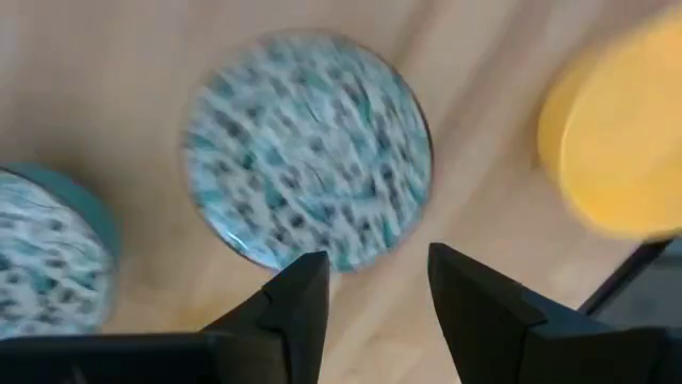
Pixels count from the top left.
Pixel (165, 328) or pixel (225, 33): which one is farther away from the camera? Use a full sentence.
=> Out of pixel (165, 328) and pixel (225, 33), the one further from the camera is pixel (165, 328).
Which object, pixel (574, 142) or pixel (614, 255), has more distance to the camera? Use a full sentence.
=> In terms of distance to the camera, between pixel (574, 142) and pixel (614, 255) the larger belongs to pixel (614, 255).
How much is the distance from pixel (145, 239) to pixel (505, 197)? Roughly is fine. Use a full sentence.
=> Pixel (505, 197) lies at a distance from pixel (145, 239) of about 10 inches.
I want to know how far pixel (145, 239) is from the camera. Roughly is fine. Tell me briefly.
=> Pixel (145, 239) sits 10 inches from the camera.
Pixel (232, 301) is how far from pixel (225, 33)? Roughly is fine. Tell me briefly.
=> Pixel (225, 33) and pixel (232, 301) sit about 7 inches from each other.
Distance of pixel (232, 301) from camera < 21 inches? Reply YES or NO.
=> YES
Say whether pixel (505, 197) is located less than 20 inches from the camera that shot this. Reply YES or NO.
=> YES
I need the actual distance from pixel (165, 328) to pixel (574, 142), not the on-screen one. Roughly is fine. Use a full sentence.
=> Measured point to point, pixel (165, 328) and pixel (574, 142) are 13 inches apart.
